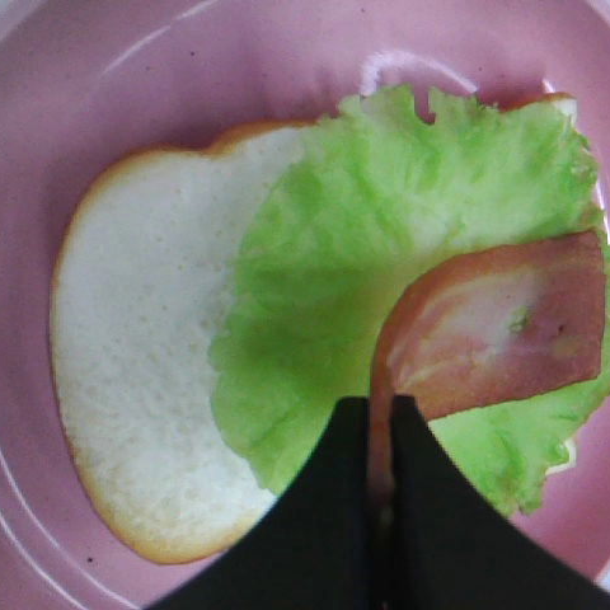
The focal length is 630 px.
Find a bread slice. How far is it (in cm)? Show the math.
Pixel: (142, 273)
Endpoints: (150, 557), (181, 151)
Span in the image = √((181 - 150)² + (557 - 151)²) = 407 px
Actual span ≈ 9.0 cm
Distance from the camera = focal length × actual span / span in the image = 630 × 9.0 / 407 = 13.9 cm
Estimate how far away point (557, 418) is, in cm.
17.8
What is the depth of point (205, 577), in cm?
6.4
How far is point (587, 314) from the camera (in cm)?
16.6
